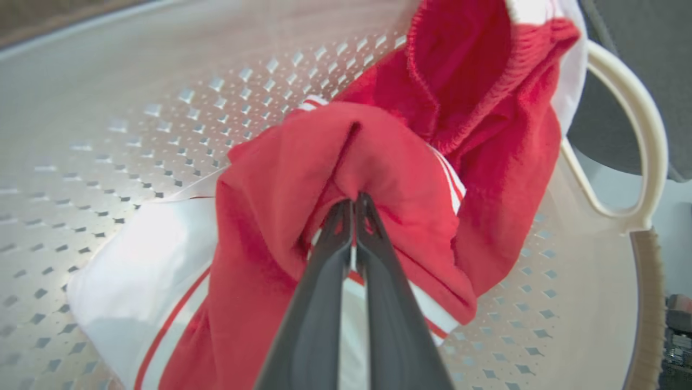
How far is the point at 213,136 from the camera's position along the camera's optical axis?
0.426ft

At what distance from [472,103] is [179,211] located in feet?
0.577

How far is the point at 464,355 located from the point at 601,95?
302mm

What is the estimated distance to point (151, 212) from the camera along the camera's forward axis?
0.490ft

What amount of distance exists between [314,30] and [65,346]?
0.185 metres

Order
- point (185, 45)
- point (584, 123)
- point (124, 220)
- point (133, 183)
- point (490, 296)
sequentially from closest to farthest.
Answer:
point (185, 45) → point (133, 183) → point (124, 220) → point (490, 296) → point (584, 123)

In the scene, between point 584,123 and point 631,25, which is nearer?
point 631,25

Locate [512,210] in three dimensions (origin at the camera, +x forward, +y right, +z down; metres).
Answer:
(0.150, 0.095, 0.013)

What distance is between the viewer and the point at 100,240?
0.434ft

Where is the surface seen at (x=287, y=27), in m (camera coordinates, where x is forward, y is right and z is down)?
(0.092, -0.021, -0.056)

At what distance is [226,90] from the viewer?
10.4cm

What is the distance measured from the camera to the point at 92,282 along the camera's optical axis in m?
0.132

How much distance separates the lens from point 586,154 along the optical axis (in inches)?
13.20

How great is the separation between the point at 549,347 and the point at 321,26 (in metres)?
0.213

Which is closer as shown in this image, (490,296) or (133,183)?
(133,183)

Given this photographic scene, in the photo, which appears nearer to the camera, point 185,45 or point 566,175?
point 185,45

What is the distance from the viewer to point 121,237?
0.143 meters

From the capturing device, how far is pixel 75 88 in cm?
6.3

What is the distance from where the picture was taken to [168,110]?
0.094 m

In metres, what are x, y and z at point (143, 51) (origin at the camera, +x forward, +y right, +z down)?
(0.067, -0.053, -0.036)

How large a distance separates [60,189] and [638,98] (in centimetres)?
23.5

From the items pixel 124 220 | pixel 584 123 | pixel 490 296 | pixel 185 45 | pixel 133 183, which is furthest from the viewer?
pixel 584 123

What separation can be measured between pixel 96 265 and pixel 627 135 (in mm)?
464
